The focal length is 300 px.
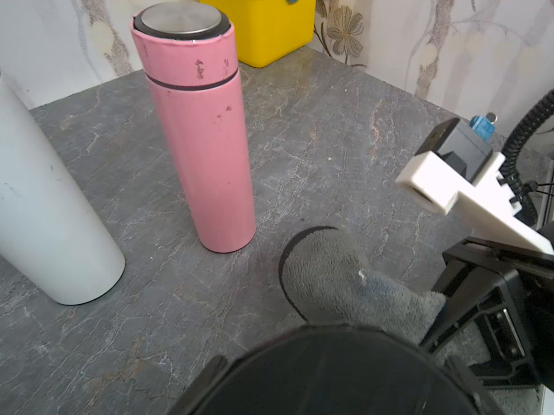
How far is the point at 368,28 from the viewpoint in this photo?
65.6 centimetres

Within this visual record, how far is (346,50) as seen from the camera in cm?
72.5

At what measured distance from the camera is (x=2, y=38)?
502 millimetres

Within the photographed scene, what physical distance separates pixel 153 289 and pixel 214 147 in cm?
16.2

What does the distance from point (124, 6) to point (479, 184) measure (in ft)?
2.131

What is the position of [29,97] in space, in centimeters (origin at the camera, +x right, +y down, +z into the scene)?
(-36.7, -15.8, 55.0)

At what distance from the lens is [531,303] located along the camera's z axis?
0.462ft

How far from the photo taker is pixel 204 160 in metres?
0.262

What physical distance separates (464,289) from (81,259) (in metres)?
0.301

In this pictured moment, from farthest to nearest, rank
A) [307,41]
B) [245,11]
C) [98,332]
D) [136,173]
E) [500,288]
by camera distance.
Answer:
[307,41], [245,11], [136,173], [98,332], [500,288]

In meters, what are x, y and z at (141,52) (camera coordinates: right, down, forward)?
(-0.083, -0.093, 0.213)

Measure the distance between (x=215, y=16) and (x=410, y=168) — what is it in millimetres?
162

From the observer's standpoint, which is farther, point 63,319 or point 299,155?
point 299,155

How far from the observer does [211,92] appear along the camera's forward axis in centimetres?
22.4

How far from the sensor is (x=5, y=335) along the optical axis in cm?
31.5

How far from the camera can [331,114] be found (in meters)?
0.539

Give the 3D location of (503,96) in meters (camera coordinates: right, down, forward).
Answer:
(0.456, -0.211, 0.533)

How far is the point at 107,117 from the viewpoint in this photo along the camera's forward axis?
52.1cm

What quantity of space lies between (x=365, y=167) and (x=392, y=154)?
2.39 inches

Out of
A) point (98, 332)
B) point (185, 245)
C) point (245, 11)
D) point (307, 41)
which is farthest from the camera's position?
point (307, 41)

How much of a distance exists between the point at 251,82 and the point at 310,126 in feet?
0.543

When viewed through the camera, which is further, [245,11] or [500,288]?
[245,11]

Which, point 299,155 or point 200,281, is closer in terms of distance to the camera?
point 200,281
